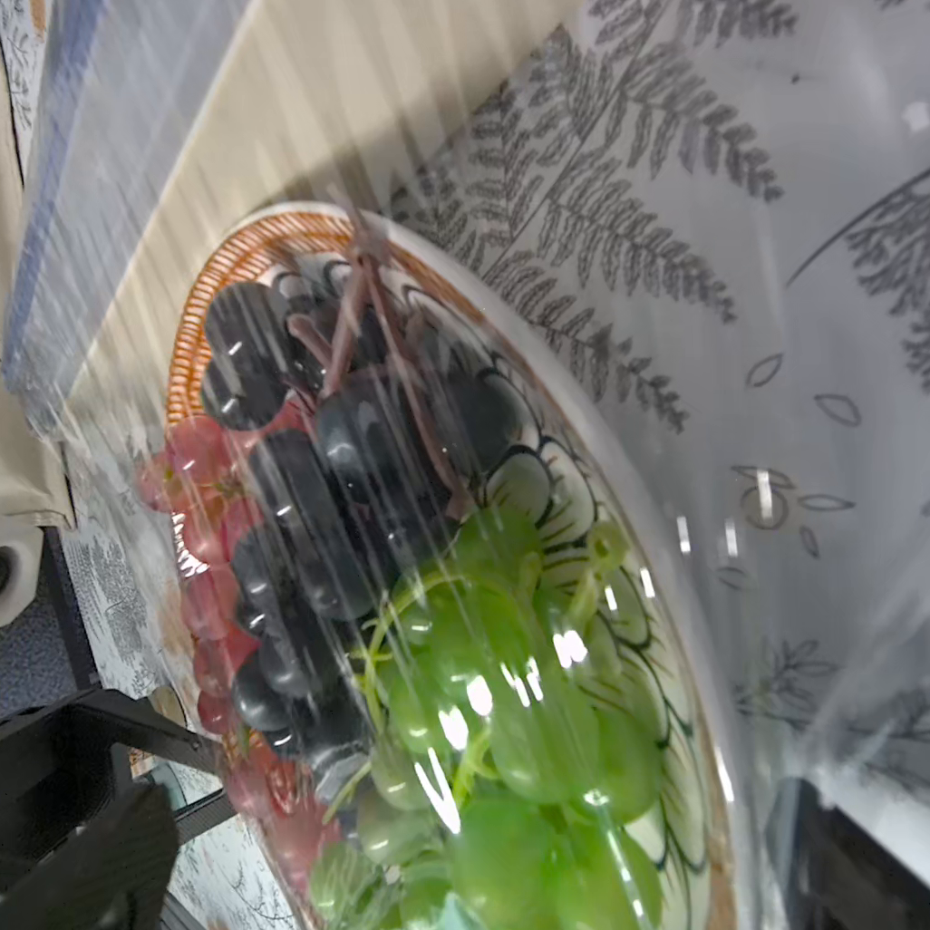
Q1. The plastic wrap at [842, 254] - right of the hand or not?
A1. Yes.

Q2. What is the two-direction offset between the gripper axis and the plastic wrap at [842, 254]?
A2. Shift 5.5 cm to the right and 7.4 cm up.

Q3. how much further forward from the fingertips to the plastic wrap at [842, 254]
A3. 3.1 cm along the approach axis.

